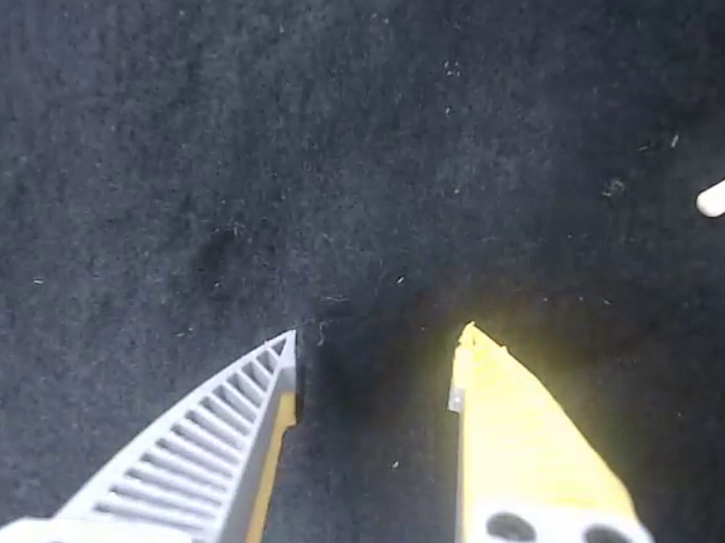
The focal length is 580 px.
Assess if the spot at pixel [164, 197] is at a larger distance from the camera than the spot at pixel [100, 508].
yes
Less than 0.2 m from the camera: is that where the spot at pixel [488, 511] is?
yes
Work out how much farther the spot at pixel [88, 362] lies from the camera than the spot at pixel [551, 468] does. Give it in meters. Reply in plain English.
The additional distance from the camera to the spot at pixel [88, 362], beyond the spot at pixel [551, 468], is 0.050 m.
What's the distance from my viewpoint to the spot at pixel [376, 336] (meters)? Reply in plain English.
The spot at pixel [376, 336] sits 0.132 m from the camera.
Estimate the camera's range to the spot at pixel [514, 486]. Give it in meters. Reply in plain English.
Measured from the camera, the spot at pixel [514, 486] is 0.083 m away.
